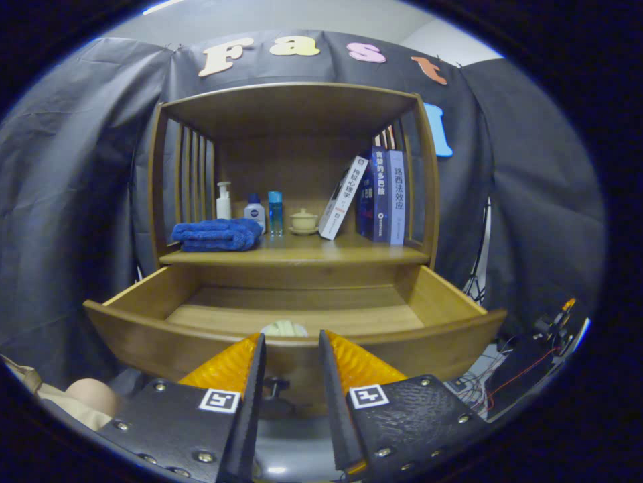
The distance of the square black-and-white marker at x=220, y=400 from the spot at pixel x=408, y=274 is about 451 mm.
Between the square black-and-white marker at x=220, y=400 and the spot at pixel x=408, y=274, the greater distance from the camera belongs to the spot at pixel x=408, y=274.
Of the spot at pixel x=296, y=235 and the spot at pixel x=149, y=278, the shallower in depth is the spot at pixel x=149, y=278.
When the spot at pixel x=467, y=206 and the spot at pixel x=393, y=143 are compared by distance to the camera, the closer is the spot at pixel x=393, y=143.
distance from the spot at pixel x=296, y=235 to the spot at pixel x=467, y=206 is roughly 770 mm
